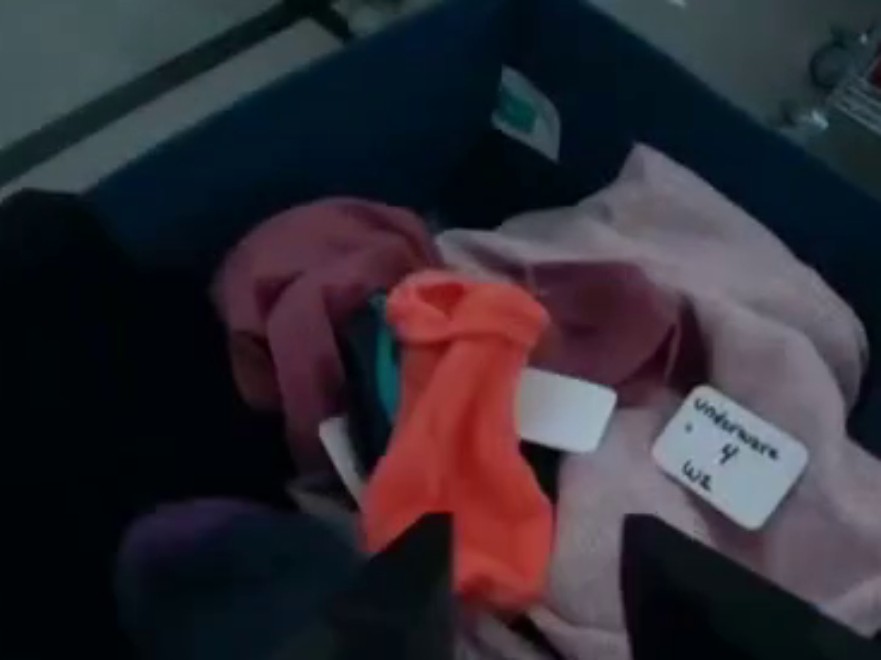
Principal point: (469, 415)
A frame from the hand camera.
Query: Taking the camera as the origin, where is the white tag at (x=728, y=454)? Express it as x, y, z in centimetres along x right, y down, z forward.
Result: [9.0, 1.4, 26.9]
